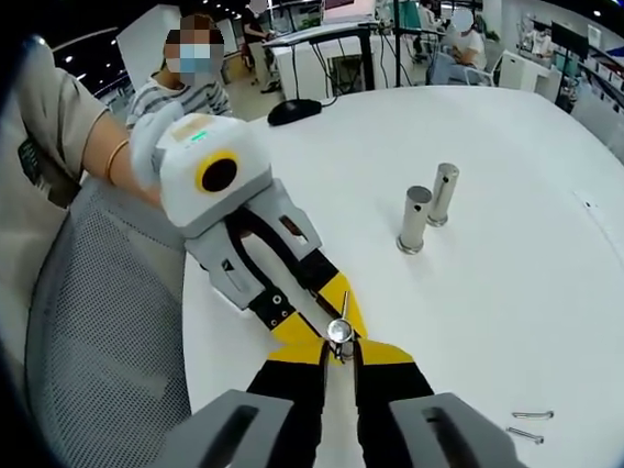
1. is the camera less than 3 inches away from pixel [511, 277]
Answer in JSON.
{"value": false}
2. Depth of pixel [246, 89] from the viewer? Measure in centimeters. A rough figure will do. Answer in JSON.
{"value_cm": 358}
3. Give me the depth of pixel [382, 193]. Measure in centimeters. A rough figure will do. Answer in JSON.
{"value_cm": 25}
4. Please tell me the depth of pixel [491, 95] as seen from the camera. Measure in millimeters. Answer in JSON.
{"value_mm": 422}
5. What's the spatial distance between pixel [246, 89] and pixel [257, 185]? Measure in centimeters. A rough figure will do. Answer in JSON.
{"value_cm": 449}
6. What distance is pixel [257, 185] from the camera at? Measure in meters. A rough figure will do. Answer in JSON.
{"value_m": 0.15}
